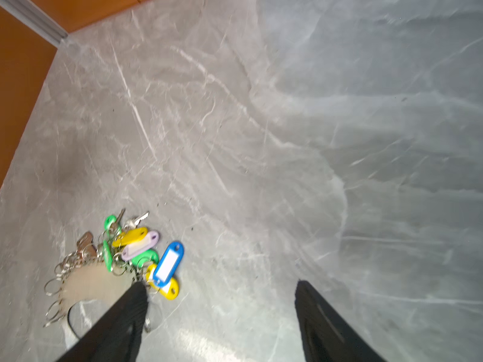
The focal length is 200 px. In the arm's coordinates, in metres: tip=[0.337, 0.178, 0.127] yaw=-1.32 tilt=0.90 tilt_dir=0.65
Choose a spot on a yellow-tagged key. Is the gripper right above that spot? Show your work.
Yellow-tagged key: pixel (133, 235)
Where the gripper would land: (272, 270)
Error right in the picture ≈ -0.174 m
Error up in the picture ≈ 0.035 m
Picture right, in the arm's axes = (cos(yaw), sin(yaw)) = (cos(-1.32), sin(-1.32)) = (0.248, -0.969)
Picture up, in the arm's axes = (-sin(yaw), cos(yaw)) = (0.969, 0.248)
Move = error right · picture right + error up · picture up = -0.174 · (0.248, -0.969) + 0.035 · (0.969, 0.248) = (-0.009, 0.177) m
Target = tip + move = (0.337, 0.178) + (-0.009, 0.177) = (0.328, 0.355) m
Distance to move = √((-0.009)² + 0.177²) = 0.177 m
Lined up (within 0.02 m)? 0.177 ≥ 0.02, so no
